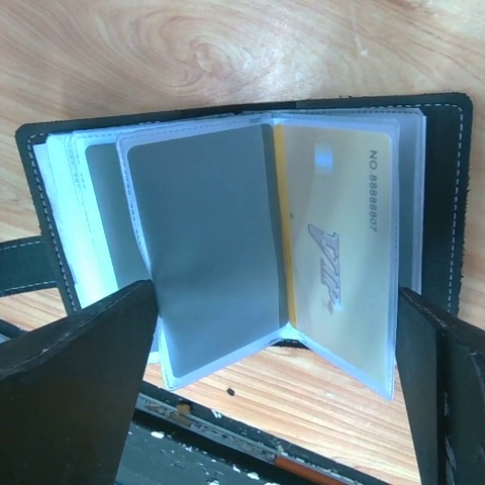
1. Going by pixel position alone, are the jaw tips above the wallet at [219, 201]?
No.
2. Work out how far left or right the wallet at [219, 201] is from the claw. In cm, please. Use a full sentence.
Taken left-right from the claw, the wallet at [219, 201] is located 1.6cm to the left.
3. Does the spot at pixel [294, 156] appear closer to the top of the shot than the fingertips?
Yes.
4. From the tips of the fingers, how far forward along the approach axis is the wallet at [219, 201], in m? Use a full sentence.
Depth-wise, along the approach, the wallet at [219, 201] lies in front of the fingers by 0.016m.
